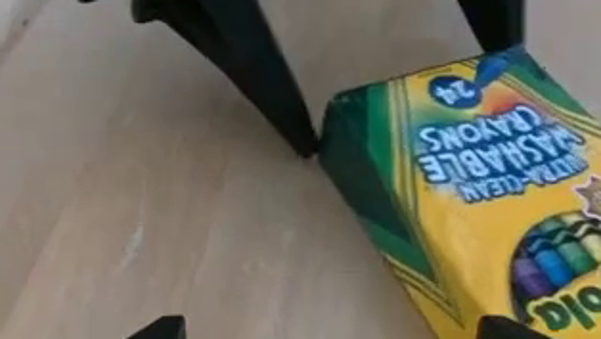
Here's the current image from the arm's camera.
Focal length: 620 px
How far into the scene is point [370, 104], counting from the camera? 18.4 cm
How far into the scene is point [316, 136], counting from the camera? 20.2 cm
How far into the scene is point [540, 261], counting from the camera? 14.9 cm
